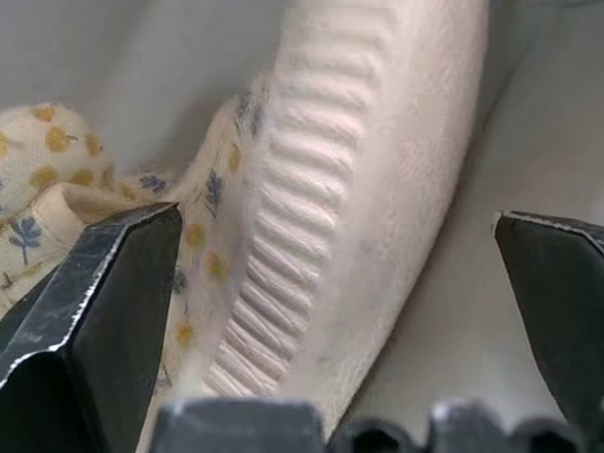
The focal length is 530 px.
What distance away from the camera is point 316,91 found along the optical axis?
89 mm

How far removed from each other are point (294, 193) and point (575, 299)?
0.05m

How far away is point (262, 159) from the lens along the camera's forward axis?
0.327 ft

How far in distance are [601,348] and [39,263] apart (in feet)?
0.33

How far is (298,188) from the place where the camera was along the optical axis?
0.09m

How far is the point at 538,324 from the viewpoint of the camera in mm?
90

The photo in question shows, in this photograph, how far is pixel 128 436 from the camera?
0.07 meters

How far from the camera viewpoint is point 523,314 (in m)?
0.10

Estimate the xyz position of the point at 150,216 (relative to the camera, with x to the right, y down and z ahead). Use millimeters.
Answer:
(-24, -2, 86)

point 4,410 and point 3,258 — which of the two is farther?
point 3,258

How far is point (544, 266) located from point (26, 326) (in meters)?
0.08

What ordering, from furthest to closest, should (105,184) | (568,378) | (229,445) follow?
(105,184) > (568,378) > (229,445)

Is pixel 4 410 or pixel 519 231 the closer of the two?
pixel 4 410

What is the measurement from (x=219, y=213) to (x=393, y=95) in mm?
47

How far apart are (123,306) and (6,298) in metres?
0.05

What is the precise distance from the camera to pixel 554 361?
0.283ft

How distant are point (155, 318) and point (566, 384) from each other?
0.07 m

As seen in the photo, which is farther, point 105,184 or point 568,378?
point 105,184

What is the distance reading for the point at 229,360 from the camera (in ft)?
0.36

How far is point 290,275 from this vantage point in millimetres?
101

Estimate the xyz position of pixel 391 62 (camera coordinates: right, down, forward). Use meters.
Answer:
(0.015, -0.028, 0.090)

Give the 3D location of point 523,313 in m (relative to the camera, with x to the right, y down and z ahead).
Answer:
(0.040, 0.015, 0.096)

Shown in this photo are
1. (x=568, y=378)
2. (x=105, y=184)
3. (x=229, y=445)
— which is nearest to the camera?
(x=229, y=445)
